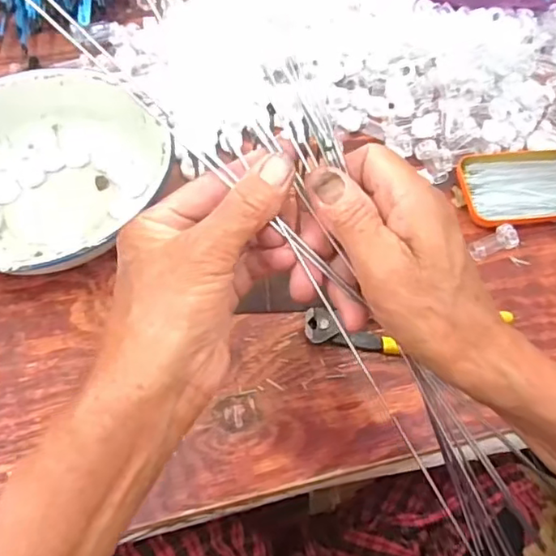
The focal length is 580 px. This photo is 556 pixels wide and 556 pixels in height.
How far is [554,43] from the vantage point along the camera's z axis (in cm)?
62.2

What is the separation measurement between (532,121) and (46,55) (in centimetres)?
53.7

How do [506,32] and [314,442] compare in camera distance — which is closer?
[314,442]

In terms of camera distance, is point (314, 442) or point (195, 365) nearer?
point (195, 365)

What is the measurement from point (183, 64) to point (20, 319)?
29.1 centimetres

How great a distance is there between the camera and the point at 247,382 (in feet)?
1.49

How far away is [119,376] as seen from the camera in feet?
0.83

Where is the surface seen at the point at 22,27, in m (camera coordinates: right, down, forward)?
(-0.280, -0.277, 0.645)

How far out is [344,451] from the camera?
1.409 ft

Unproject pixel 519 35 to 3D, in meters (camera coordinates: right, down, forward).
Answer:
(0.270, -0.270, 0.606)

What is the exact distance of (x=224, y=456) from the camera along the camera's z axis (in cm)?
42.8

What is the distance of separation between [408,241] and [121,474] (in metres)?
0.16

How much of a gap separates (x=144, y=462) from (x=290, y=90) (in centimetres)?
41.8

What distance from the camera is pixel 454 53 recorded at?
0.60 m

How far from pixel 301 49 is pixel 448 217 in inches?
15.83

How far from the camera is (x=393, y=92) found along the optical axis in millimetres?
591

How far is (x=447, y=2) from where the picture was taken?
0.64 m

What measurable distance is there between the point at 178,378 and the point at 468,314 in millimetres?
131

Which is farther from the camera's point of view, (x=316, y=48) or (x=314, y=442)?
(x=316, y=48)

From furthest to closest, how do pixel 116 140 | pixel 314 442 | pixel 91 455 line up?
pixel 116 140
pixel 314 442
pixel 91 455

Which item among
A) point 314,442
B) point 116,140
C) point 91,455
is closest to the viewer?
point 91,455

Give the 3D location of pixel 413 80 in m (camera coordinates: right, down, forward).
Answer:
(0.144, -0.209, 0.590)

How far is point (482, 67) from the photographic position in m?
0.59
